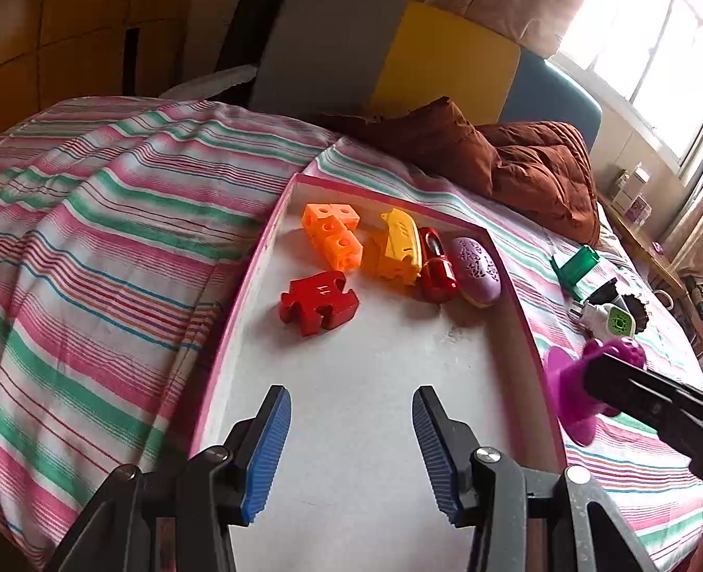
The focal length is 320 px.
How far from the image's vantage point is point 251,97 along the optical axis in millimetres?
878

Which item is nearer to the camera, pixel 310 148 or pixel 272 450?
pixel 272 450

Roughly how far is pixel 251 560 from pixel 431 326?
0.593 ft

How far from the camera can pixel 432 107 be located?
38.1 centimetres

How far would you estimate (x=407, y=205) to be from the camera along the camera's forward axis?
277 mm

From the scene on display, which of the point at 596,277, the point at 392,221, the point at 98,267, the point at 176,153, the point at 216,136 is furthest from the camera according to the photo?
the point at 596,277

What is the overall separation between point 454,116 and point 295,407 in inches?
16.01

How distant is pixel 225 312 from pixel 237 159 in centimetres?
22.4

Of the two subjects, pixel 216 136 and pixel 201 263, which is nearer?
pixel 201 263

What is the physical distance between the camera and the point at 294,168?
32.9 centimetres

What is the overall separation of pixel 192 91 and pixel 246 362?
28.18 inches

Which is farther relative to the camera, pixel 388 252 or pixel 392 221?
pixel 392 221

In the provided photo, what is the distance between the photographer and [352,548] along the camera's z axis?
0.355 feet

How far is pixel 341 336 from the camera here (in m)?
0.191

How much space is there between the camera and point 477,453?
0.073 meters

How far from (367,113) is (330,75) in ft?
0.554

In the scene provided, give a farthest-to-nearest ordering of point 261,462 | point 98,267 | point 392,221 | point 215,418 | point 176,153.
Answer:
point 176,153
point 392,221
point 98,267
point 215,418
point 261,462

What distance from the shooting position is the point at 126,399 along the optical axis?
12.8cm

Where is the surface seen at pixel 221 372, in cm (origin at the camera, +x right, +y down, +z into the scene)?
(-5.9, 3.9, 13.3)

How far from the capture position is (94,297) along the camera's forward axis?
16.3cm

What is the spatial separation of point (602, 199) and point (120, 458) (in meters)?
1.452

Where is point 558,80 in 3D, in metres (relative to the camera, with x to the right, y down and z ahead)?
(0.671, -0.687, 0.720)

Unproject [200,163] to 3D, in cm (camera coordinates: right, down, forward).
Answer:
(-16.1, -13.4, 30.0)
